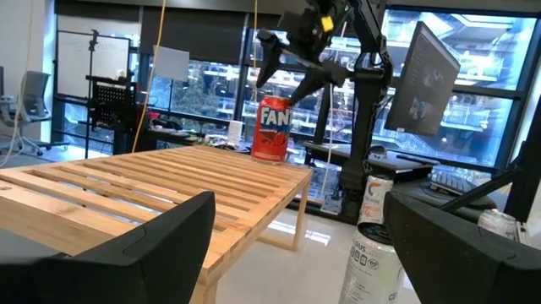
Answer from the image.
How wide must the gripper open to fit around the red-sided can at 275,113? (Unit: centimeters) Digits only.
6

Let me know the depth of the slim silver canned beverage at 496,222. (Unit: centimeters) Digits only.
59

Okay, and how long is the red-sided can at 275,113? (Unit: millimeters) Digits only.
116

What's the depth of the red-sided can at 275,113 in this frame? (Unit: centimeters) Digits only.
49

